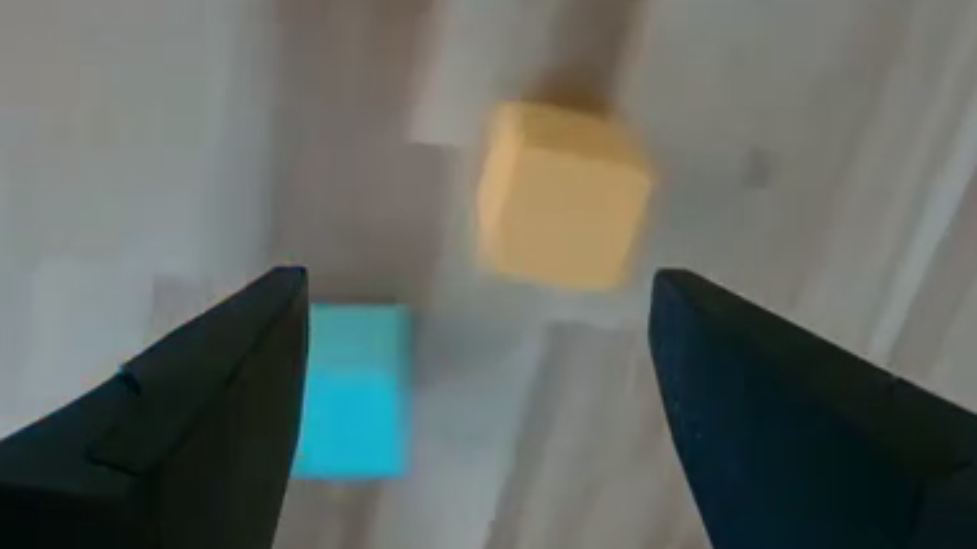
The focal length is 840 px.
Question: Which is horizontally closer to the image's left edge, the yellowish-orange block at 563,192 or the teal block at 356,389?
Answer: The teal block

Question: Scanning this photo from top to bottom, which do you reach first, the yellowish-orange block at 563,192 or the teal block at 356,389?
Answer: The yellowish-orange block

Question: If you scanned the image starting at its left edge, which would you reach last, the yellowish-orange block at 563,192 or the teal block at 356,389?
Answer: The yellowish-orange block

